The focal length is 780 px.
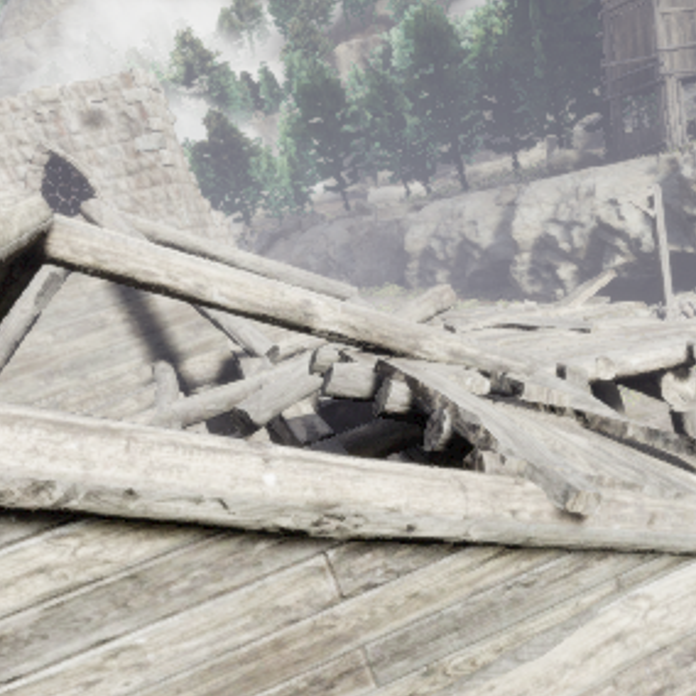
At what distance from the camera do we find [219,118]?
74126 mm

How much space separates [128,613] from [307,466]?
1.03m

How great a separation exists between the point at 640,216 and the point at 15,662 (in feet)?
94.5

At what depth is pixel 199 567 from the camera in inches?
142

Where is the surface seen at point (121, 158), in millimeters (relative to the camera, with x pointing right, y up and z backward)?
(-5907, 4908, -24016)

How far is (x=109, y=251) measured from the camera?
772 centimetres

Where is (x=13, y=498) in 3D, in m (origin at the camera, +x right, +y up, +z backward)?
(-1.25, -0.60, -3.20)

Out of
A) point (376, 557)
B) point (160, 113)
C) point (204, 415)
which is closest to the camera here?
point (376, 557)

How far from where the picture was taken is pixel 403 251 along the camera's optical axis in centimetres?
4545

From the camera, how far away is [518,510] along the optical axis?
3865 millimetres

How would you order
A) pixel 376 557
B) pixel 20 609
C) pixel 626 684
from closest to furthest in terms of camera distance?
pixel 20 609 < pixel 376 557 < pixel 626 684

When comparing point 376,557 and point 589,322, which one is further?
point 589,322

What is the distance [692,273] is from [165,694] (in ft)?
90.4

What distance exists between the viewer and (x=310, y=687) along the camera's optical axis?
153 inches

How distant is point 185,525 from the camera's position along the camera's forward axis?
11.6ft

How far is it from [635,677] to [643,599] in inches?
18.4

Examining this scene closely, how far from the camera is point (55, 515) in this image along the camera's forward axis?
3.41m

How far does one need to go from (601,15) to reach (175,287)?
32.5 metres

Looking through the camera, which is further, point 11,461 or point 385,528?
point 385,528

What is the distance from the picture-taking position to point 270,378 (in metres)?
12.9

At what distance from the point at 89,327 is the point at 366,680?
554 inches

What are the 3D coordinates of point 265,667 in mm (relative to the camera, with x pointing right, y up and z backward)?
(-403, -1593, -3807)

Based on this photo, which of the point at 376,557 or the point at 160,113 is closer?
the point at 376,557
